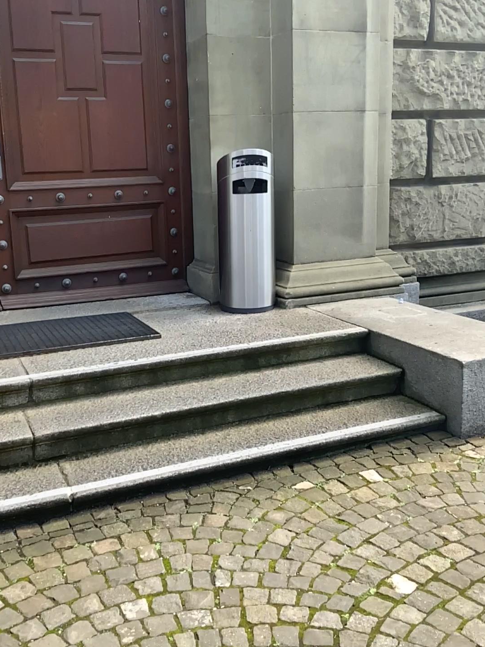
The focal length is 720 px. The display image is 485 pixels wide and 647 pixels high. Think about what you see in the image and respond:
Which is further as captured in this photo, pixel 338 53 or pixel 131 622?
pixel 338 53

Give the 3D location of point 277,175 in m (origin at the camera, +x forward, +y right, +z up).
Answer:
(4.89, 0.24, 1.01)

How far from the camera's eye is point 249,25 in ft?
15.6

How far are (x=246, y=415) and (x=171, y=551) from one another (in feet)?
3.48

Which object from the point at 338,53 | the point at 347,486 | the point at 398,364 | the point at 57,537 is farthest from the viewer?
the point at 338,53

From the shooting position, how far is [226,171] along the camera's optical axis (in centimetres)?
467

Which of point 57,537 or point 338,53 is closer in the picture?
point 57,537

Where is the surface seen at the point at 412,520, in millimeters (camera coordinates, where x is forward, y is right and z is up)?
(2856, 660, -765)

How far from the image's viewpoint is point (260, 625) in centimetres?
227

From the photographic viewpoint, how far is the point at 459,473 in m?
3.25

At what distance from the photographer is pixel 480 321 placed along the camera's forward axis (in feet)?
14.0

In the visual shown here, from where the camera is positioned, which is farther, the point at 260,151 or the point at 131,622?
the point at 260,151

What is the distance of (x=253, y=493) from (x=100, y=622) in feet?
3.15

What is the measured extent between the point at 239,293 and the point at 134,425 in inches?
57.2

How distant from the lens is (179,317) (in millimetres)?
4417

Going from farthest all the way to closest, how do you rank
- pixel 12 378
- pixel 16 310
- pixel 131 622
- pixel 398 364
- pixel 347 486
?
1. pixel 16 310
2. pixel 398 364
3. pixel 12 378
4. pixel 347 486
5. pixel 131 622

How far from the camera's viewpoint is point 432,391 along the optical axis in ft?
12.6

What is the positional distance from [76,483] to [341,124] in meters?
3.09

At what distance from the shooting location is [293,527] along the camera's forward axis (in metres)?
2.82

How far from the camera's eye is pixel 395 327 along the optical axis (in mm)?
4139

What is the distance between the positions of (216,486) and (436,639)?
3.97 feet

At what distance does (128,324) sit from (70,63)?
188 cm

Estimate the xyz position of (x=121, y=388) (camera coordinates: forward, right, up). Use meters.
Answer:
(3.65, -0.61, -0.33)
